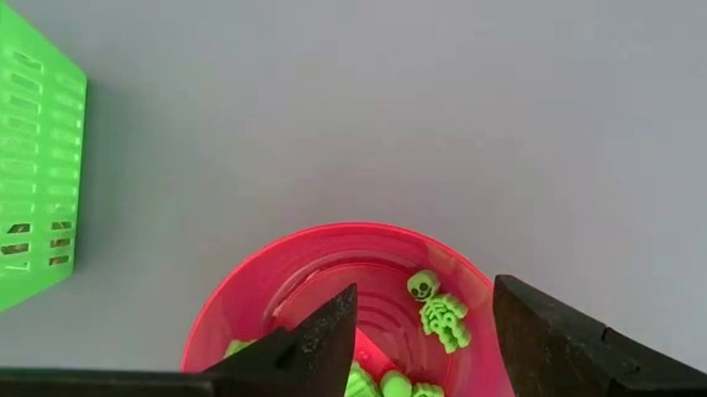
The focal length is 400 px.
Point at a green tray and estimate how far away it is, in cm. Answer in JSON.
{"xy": [32, 79], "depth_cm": 13.3}
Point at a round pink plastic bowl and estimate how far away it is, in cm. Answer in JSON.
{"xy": [273, 290], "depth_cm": 16.3}
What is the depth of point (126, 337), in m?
0.17
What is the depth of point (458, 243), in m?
0.18
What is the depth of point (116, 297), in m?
0.17
